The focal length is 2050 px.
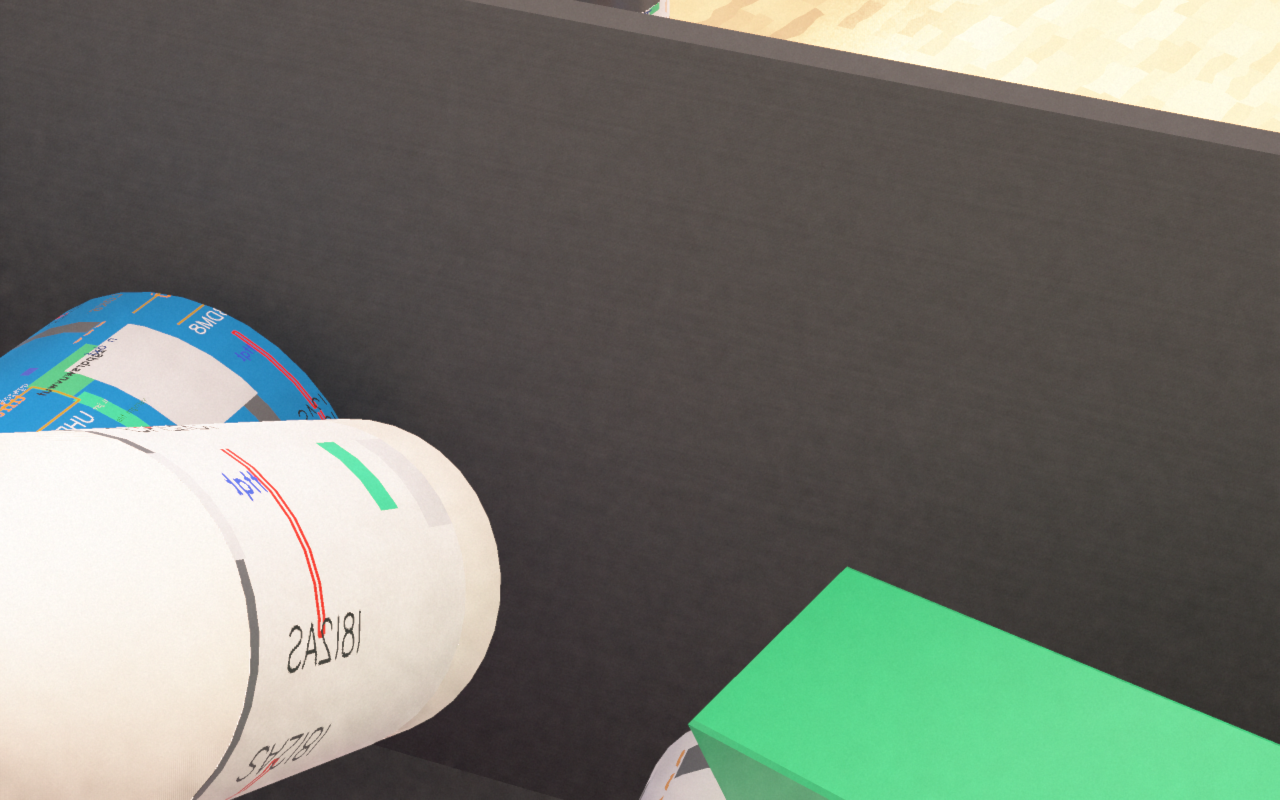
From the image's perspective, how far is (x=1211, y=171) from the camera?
1.071ft

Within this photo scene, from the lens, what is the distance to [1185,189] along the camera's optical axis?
33.0 centimetres

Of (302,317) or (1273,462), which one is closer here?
(1273,462)

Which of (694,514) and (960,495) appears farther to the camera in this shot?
(694,514)

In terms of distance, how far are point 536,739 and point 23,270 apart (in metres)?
0.158

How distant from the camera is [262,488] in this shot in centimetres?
27.8

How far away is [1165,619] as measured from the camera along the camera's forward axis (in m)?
0.391

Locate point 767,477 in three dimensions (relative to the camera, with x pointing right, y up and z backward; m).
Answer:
(0.025, -0.015, -0.403)

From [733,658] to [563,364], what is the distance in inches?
3.21

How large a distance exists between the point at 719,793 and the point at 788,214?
0.101 m

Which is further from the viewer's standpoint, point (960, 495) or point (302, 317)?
point (302, 317)

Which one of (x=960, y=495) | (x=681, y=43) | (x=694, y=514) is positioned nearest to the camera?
(x=681, y=43)

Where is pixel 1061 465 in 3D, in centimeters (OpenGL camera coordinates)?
(7.7, -1.2, -37.6)

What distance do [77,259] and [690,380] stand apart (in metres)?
0.135

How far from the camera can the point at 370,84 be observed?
373mm

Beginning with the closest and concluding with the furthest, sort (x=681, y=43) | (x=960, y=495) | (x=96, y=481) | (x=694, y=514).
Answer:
1. (x=96, y=481)
2. (x=681, y=43)
3. (x=960, y=495)
4. (x=694, y=514)

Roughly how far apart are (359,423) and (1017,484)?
125 mm

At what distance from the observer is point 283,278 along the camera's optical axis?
413mm

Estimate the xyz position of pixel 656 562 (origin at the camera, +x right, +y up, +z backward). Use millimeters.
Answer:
(3, -34, -430)

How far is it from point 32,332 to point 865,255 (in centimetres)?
19.5

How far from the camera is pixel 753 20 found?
1928 millimetres

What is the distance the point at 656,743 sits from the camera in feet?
1.538

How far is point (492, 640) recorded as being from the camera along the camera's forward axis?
0.465 meters
